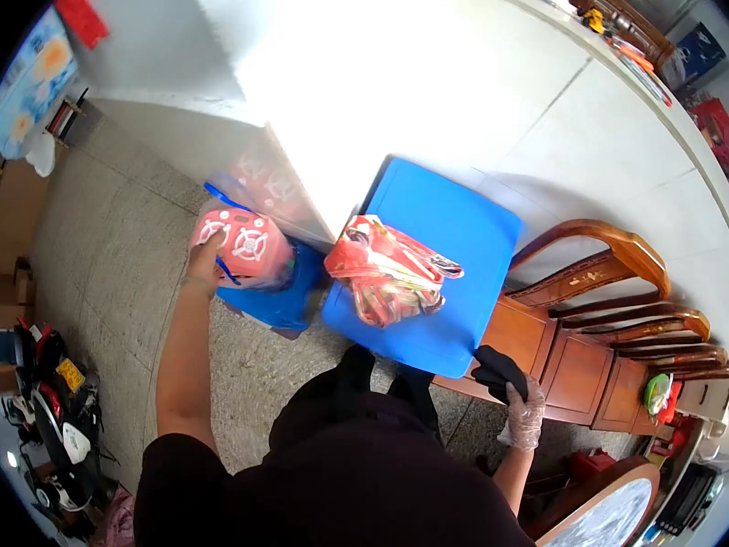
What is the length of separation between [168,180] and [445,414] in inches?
82.96

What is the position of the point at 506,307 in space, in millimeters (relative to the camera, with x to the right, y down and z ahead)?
(492, 117, 880)

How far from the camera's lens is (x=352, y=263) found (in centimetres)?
53.5

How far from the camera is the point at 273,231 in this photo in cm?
56.3

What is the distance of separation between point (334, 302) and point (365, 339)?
4.22 inches

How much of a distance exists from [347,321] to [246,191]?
1.203ft

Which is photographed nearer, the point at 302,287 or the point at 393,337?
the point at 393,337

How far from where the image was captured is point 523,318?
2.870 feet

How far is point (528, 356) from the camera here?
858 millimetres

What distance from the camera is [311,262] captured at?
81.2 cm

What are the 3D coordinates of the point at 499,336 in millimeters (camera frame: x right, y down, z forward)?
(464, 219, 870)

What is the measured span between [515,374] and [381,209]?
1.493 feet

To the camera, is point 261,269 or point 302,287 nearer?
point 261,269

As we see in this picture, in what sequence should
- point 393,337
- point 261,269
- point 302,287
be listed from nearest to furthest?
point 261,269
point 393,337
point 302,287

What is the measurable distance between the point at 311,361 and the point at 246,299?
0.633 meters

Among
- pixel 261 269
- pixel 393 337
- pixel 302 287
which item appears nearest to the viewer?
pixel 261 269

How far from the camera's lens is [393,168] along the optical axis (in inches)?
25.42

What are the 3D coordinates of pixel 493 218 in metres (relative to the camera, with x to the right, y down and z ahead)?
(0.306, -0.133, 0.611)

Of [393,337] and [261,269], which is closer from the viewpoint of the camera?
[261,269]

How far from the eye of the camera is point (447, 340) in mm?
615

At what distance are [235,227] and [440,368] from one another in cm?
56.3

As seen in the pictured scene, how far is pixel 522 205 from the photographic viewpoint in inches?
22.01

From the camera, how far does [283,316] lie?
0.824m
